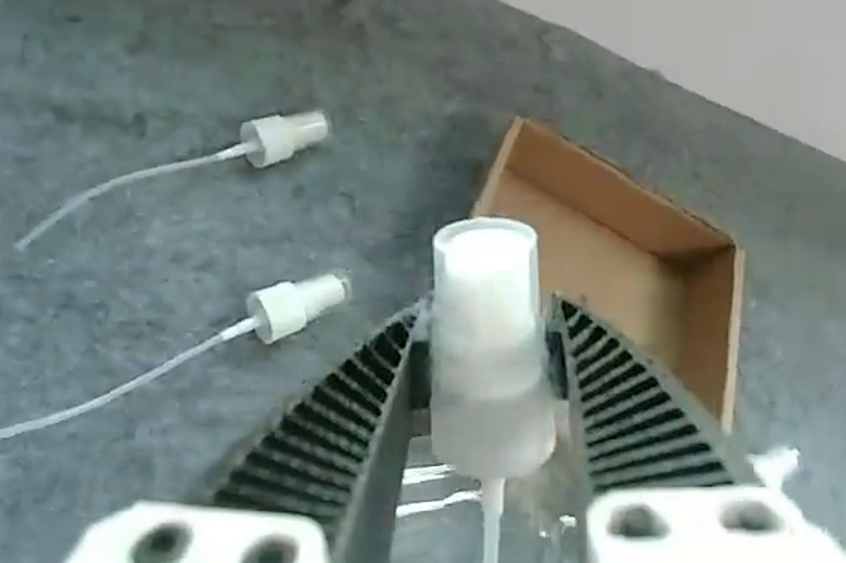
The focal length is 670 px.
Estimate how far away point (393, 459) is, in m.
0.107
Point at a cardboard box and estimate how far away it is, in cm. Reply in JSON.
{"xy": [654, 270], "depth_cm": 40.6}
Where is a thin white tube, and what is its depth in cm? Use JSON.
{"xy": [247, 325], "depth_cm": 27.7}
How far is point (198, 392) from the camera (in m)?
0.268
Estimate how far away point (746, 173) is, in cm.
49.9
